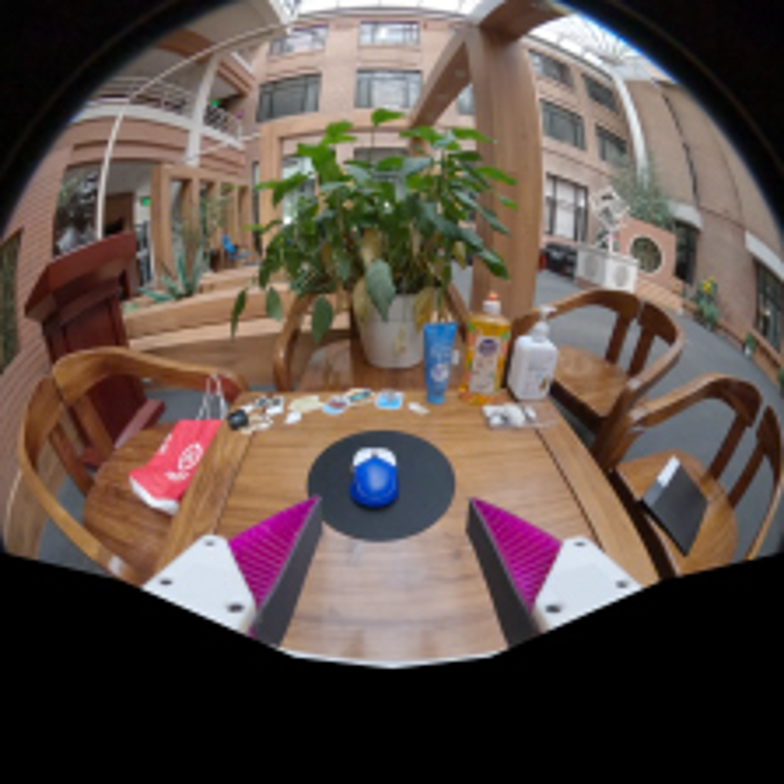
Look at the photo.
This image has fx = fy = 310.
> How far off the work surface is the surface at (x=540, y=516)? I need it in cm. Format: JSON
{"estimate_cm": 0.0}
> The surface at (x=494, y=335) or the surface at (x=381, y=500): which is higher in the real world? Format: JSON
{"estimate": "surface at (x=494, y=335)"}
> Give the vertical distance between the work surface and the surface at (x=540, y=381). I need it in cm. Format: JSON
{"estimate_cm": 5.0}
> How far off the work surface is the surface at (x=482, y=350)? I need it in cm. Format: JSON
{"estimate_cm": 11.4}
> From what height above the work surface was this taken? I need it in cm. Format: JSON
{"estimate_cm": 33.6}
